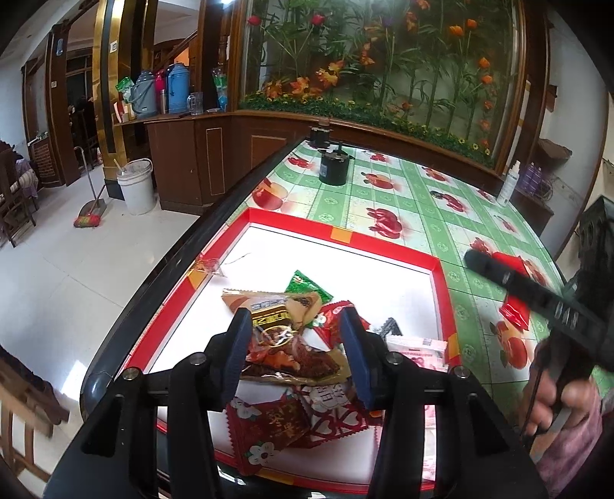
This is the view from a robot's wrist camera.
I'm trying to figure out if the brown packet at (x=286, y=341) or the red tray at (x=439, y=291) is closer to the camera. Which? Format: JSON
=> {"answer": "brown packet"}
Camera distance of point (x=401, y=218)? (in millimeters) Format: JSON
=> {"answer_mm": 389}
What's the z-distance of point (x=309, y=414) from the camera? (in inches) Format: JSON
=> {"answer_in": 5.0}
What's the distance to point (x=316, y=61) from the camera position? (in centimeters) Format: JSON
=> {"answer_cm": 103.4}
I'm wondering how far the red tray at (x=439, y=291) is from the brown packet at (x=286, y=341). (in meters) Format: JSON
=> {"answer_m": 0.201}
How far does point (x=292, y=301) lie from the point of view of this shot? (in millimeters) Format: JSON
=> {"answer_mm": 177}
